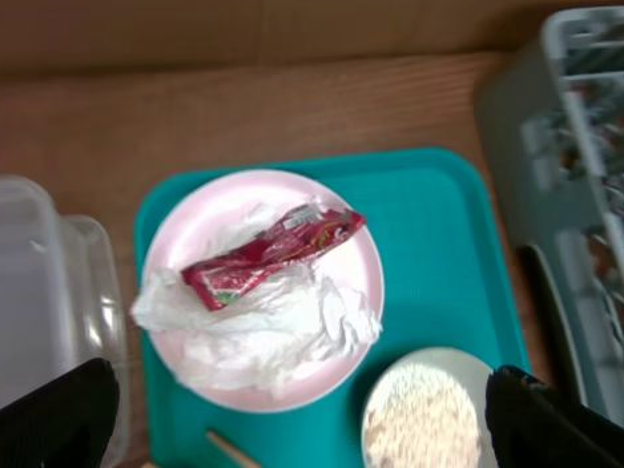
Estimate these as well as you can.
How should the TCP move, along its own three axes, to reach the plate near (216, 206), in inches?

2.9 to the left; 2.7 down; 10.2 forward

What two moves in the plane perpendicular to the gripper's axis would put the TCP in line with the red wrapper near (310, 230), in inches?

0.2 to the right; 3.0 down

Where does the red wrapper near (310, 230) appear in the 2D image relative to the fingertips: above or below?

above

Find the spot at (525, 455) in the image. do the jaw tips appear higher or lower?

higher

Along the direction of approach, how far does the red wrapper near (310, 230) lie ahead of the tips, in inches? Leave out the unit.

9.1

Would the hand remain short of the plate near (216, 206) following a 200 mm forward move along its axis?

yes

